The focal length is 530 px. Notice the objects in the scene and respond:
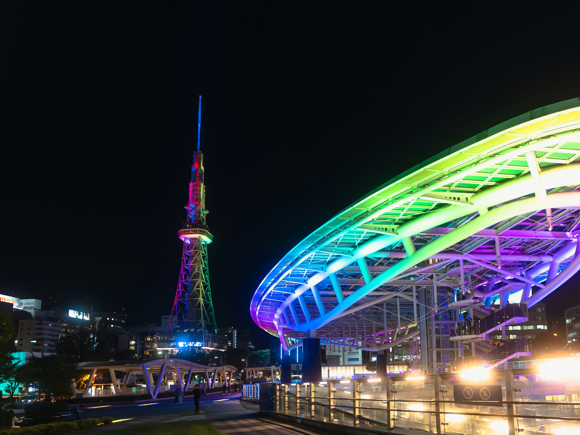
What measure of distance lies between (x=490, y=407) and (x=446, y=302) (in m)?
40.9

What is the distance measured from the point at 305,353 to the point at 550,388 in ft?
144

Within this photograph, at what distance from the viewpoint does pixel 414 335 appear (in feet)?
198

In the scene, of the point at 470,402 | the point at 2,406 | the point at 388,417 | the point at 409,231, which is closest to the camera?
the point at 470,402

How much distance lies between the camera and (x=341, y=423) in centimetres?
1372

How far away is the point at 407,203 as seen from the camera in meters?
26.0

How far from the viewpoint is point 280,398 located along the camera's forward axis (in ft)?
64.9

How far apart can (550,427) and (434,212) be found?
64.4ft

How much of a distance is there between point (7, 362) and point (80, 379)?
1559cm

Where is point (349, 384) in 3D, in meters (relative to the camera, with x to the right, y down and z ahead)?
(1.54, 4.30, 13.56)

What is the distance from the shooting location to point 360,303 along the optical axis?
176ft

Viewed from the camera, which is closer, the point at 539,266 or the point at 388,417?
the point at 388,417

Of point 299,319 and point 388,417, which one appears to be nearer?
point 388,417

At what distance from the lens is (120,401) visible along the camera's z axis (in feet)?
150

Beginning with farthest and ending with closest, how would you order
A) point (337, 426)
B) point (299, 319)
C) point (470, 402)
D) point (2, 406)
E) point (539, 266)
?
point (299, 319), point (539, 266), point (2, 406), point (337, 426), point (470, 402)

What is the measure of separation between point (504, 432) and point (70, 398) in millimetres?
42954

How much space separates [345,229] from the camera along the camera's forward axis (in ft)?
94.7

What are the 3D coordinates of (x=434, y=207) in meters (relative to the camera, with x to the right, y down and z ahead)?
(7.95, -0.57, 28.74)

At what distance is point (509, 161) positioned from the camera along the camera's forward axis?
21913mm

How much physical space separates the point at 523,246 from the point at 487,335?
8.30 metres

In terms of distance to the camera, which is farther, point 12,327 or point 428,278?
point 428,278

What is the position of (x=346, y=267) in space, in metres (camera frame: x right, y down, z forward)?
(4.42, 3.89, 40.87)

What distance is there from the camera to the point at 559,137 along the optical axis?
1927 cm
